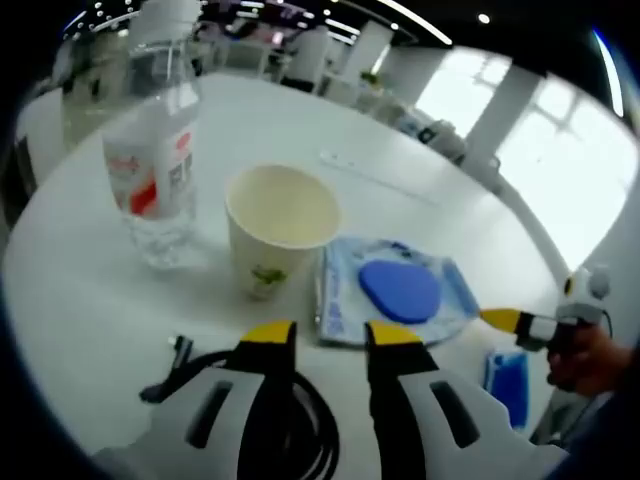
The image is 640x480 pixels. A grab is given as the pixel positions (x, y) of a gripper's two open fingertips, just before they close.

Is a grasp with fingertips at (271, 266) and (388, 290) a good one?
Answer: No

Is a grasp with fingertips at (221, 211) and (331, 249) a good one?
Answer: Yes

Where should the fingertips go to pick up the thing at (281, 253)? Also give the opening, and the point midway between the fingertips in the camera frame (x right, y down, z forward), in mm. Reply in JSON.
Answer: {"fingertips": [[213, 213], [336, 253]], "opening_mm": 90, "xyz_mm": [-35, -1, 139]}

